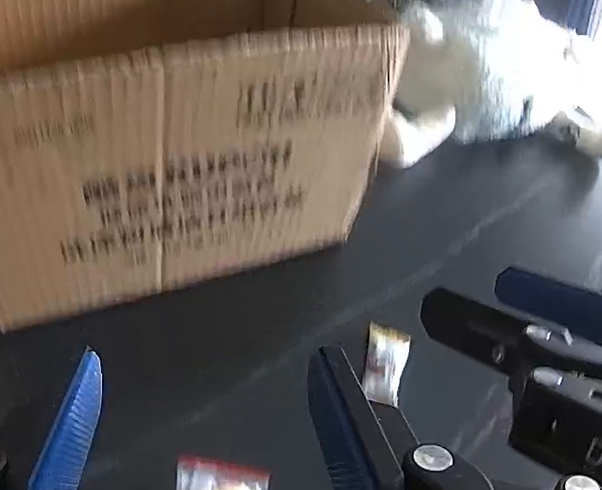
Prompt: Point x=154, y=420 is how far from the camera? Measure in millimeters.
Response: 248 millimeters.

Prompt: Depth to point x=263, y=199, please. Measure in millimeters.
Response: 275 millimeters.

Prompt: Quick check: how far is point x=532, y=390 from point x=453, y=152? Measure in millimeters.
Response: 377 millimeters.

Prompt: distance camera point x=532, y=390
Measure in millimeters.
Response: 103 millimeters.

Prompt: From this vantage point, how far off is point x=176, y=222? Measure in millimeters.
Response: 255 millimeters.

